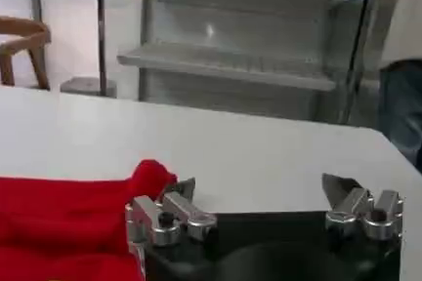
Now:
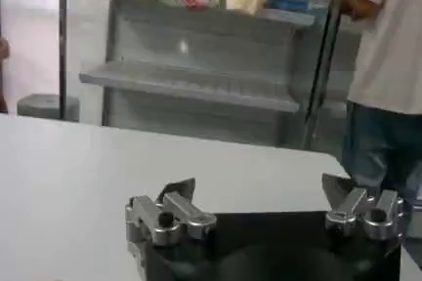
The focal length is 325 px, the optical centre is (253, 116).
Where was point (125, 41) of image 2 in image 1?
[159, 23]
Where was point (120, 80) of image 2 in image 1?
[154, 61]
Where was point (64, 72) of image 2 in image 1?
[104, 56]
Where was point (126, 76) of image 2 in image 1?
[162, 57]
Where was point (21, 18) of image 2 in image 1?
[60, 3]
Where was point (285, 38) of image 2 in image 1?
[320, 16]
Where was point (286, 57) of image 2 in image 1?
[320, 35]
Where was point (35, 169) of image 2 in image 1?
[92, 143]
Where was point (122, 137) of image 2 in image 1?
[168, 114]
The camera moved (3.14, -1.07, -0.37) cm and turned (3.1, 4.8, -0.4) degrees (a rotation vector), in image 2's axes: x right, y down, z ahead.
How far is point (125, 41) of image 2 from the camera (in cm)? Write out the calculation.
Match in image 1: (159, 23)
Lens distortion: small
With the camera's turn undone = (159, 23) rotated by (-3.1, -4.8, 0.4) degrees = (131, 39)
Parallax in x = 131 − 125 = 6 px, too small to triangulate
Depth by eye ≈ 160.8 cm
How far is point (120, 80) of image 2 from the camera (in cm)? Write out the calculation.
Match in image 1: (154, 61)
Lens distortion: small
With the camera's turn undone = (154, 61) rotated by (-3.1, -4.8, 0.4) degrees = (125, 77)
Parallax in x = 125 − 120 = 5 px, too small to triangulate
Depth by eye ≈ 128.0 cm
